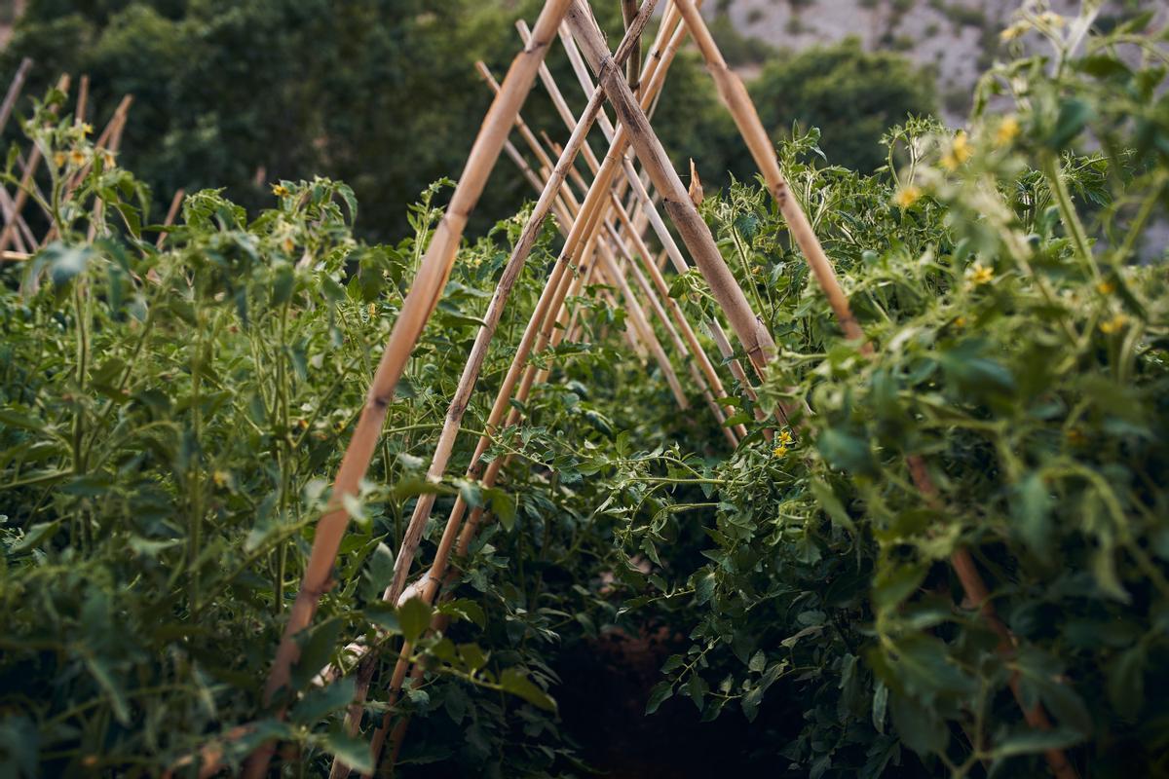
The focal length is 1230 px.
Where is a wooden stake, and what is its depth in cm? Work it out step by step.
Location: (672, 193)
Edges: (574, 0), (764, 364)
Apparent span = sqrt((764 - 574)^2 + (364 - 0)^2) = 411 px
Real span: about 75.4 cm
Distance = focal length * real span / apparent span = 1230 * 75.4 / 411 = 225.6 cm
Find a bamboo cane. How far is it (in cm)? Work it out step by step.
Location: (643, 249)
Edges: (520, 21), (735, 445)
Apparent span = sqrt((735 - 520)^2 + (445 - 21)^2) = 475 px
Real span: about 120.1 cm
Distance = focal length * real span / apparent span = 1230 * 120.1 / 475 = 311.0 cm
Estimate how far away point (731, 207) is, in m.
2.537
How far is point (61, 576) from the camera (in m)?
1.846
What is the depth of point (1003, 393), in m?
1.647
